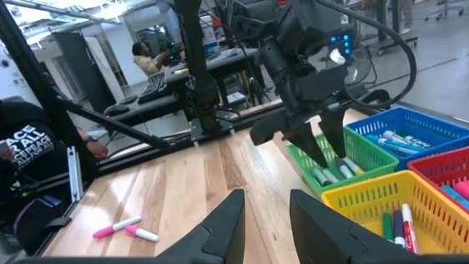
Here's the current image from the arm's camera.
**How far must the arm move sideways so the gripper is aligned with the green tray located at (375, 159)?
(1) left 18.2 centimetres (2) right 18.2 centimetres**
2

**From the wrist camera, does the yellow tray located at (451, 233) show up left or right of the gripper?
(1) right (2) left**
1

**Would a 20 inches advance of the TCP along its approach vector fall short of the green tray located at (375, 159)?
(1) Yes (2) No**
2

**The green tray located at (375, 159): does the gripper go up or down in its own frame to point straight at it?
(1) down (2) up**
1

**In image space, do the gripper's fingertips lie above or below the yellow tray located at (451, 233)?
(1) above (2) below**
1

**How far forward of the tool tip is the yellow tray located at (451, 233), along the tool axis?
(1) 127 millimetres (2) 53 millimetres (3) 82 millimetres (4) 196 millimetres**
1

